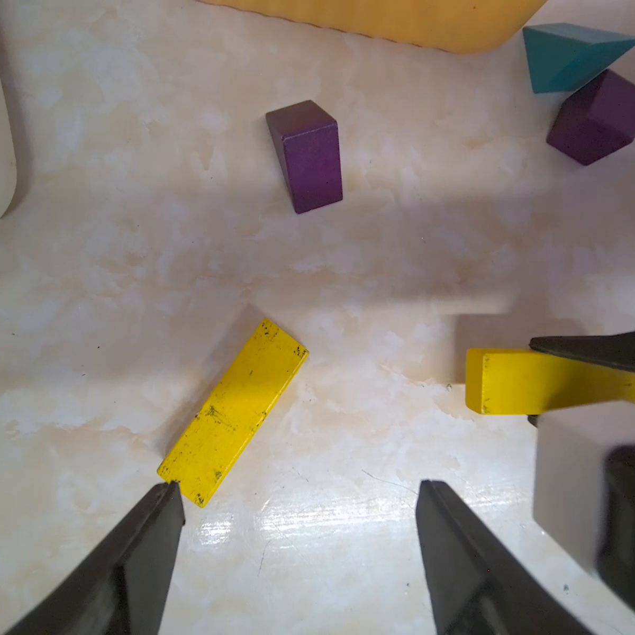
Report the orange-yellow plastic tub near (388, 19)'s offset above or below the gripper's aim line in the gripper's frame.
up by 13.0 centimeters

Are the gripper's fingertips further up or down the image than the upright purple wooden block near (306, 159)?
down

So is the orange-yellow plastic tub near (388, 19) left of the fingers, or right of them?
right

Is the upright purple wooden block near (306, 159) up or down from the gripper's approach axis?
up

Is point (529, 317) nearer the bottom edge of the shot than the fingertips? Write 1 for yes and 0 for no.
0

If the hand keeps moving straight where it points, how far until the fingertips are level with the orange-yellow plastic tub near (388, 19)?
around 17.4 centimeters

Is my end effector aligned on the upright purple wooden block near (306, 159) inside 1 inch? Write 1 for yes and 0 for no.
0

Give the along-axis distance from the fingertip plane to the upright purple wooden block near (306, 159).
around 13.2 centimeters

